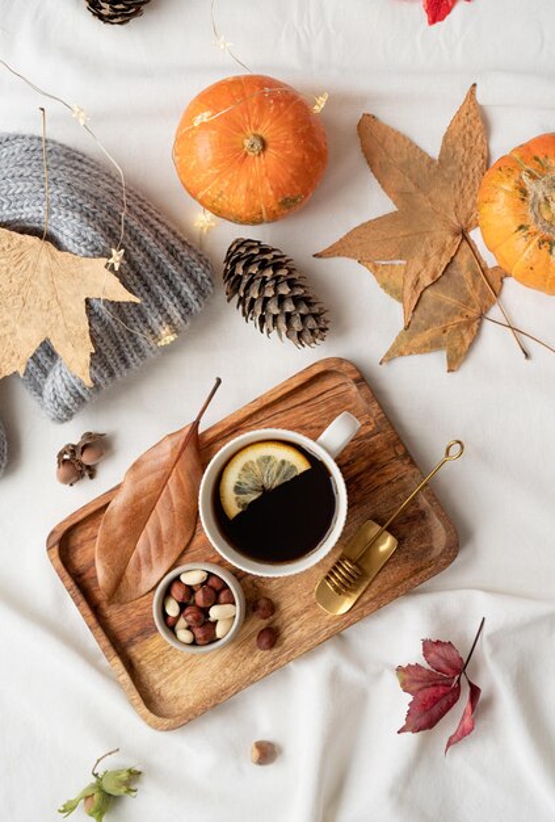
(1) How far away from the viewer does the golden spoon sit, in centimeters?
Solution: Roughly 97.1 cm.
(2) Looking at this photo, what's the depth of the surface at <96, 649>, in centimeters?
Solution: Roughly 101.7 cm.
(3) What depth would a depth sensor at the camera report for the pine cone seen at <273, 293>, in centimeters?
Solution: Roughly 95.6 cm.
(4) At what distance from the camera does the small ceramic bowl appear, in centimeters?
Solution: Roughly 95.3 cm.
(5) I want to know how far the wooden tray is from the camera. Give it in centimeters.
Solution: Roughly 97.9 cm.
